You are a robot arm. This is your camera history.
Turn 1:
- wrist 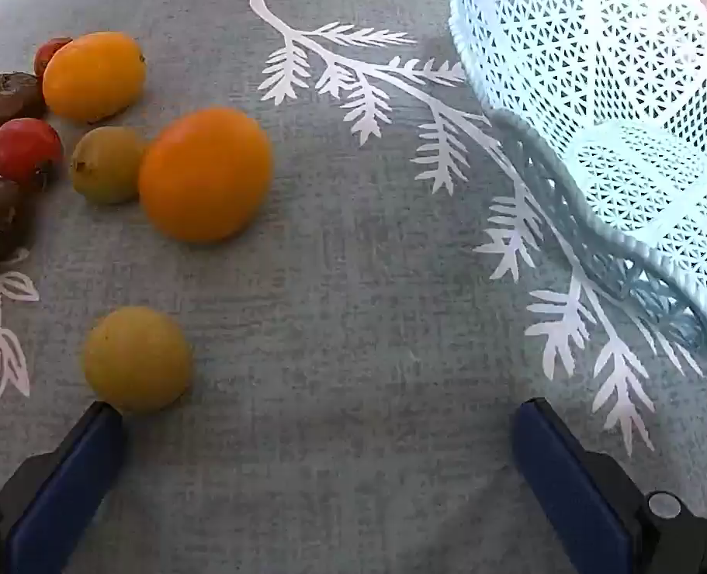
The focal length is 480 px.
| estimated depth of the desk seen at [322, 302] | 12.8 cm. |
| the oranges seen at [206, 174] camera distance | 12.0 cm. |
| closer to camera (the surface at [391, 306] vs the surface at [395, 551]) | The surface at [395, 551]. |
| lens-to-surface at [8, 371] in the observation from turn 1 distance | 11.0 cm. |
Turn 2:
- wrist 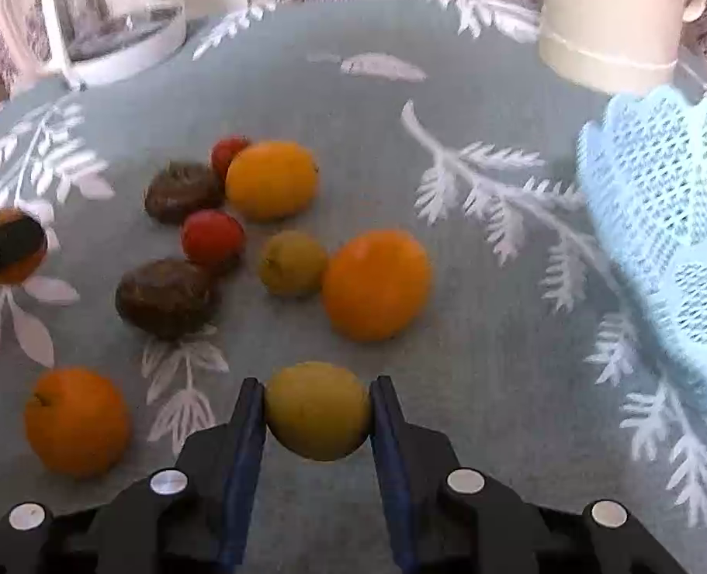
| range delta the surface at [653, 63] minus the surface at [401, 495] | 20.5 cm. |
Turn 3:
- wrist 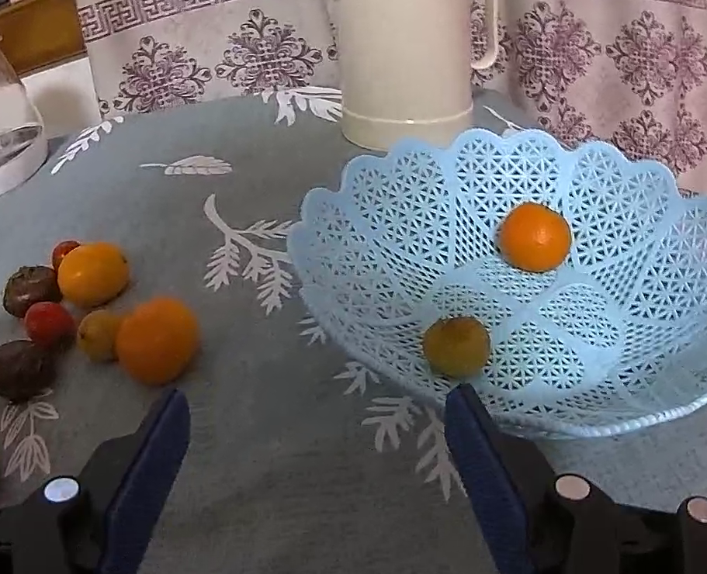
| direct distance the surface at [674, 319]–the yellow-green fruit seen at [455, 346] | 11.3 cm. |
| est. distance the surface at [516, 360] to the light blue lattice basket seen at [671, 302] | 8.9 cm. |
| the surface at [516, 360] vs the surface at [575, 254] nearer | The surface at [516, 360]. |
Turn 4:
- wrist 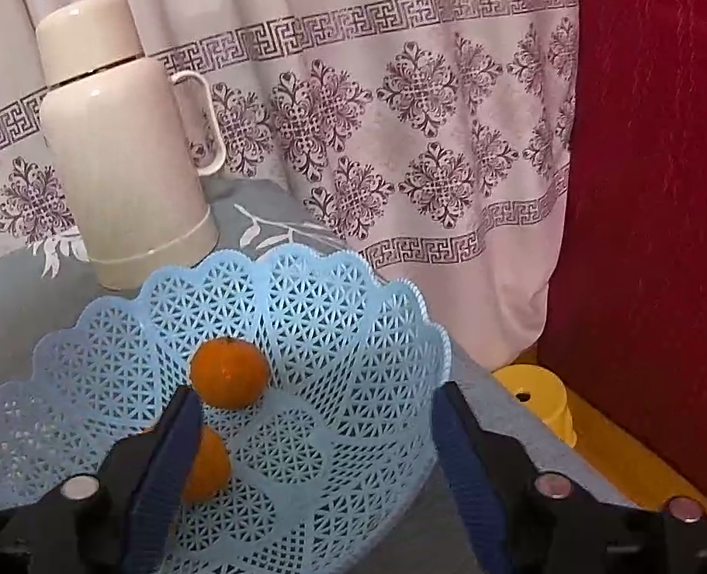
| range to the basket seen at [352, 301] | 24.1 cm. |
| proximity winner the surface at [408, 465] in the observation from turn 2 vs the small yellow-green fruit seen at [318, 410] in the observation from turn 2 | The surface at [408, 465] in the observation from turn 2. |
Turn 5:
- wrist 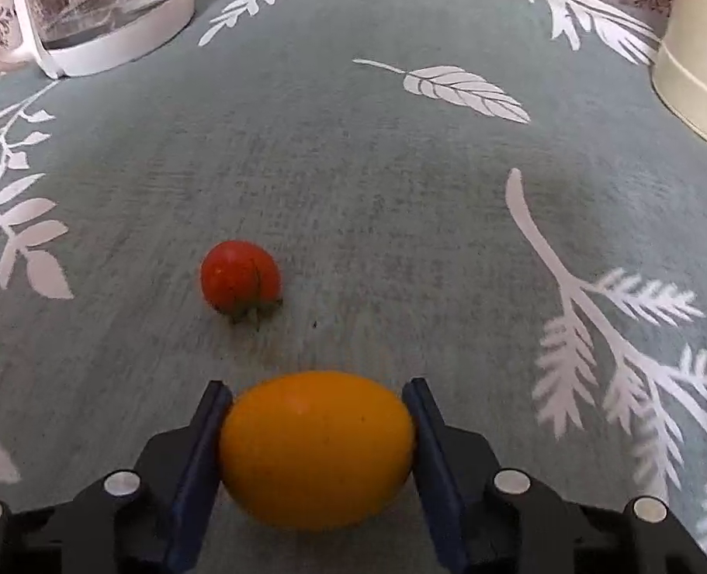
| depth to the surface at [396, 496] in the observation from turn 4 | 14.6 cm. |
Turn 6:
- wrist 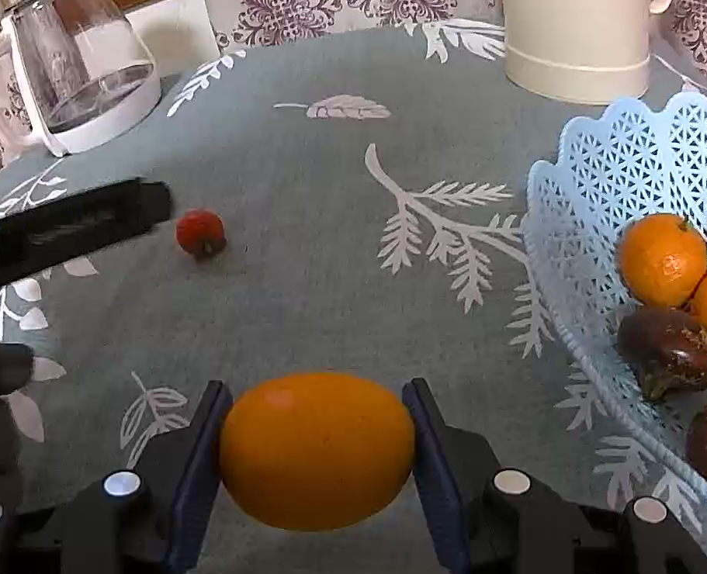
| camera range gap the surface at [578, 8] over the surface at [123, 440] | 8.5 cm. |
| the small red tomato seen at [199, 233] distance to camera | 24.9 cm. |
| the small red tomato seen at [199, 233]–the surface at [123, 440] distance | 11.9 cm. |
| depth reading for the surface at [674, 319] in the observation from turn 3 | 19.2 cm. |
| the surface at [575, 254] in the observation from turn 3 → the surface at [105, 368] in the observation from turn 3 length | 26.5 cm. |
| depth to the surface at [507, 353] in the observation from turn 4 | 106.0 cm. |
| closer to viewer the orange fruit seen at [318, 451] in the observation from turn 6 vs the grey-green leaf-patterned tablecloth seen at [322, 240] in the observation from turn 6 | The orange fruit. |
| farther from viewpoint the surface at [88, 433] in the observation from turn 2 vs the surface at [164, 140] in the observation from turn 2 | The surface at [164, 140] in the observation from turn 2. |
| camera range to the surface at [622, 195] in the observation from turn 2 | 18.4 cm. |
